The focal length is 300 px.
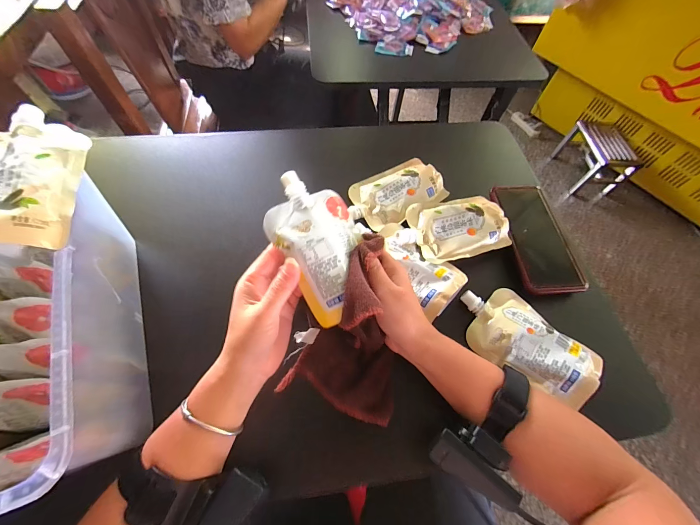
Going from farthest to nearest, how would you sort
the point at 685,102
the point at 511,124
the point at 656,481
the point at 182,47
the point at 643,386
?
the point at 511,124 → the point at 685,102 → the point at 182,47 → the point at 643,386 → the point at 656,481

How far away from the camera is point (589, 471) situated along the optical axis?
239mm

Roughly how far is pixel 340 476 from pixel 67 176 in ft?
1.338

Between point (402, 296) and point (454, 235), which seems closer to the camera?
point (402, 296)

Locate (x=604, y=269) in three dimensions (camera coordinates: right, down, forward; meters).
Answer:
(1.272, 0.036, 1.479)

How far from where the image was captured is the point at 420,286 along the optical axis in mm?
349

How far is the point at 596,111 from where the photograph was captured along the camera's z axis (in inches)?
66.61

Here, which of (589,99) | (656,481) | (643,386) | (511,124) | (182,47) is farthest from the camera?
(511,124)

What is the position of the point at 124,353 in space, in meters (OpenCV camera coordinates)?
(-0.216, 0.087, 0.283)

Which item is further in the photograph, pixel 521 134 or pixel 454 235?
pixel 521 134

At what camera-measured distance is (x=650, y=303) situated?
141.9cm

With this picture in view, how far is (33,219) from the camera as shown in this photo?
0.212 meters

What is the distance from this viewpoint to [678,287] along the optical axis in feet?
4.916

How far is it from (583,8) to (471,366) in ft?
6.842

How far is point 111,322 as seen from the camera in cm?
27.8

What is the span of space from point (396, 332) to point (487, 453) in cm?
12.0

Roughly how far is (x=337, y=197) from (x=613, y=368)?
419 millimetres

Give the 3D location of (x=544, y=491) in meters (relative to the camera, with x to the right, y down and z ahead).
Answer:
(0.162, 0.191, 0.246)

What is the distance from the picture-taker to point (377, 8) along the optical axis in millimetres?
700

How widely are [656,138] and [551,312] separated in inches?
75.57

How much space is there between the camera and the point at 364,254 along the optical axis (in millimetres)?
292

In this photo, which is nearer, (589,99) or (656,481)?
(656,481)

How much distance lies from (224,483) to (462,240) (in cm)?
35.3
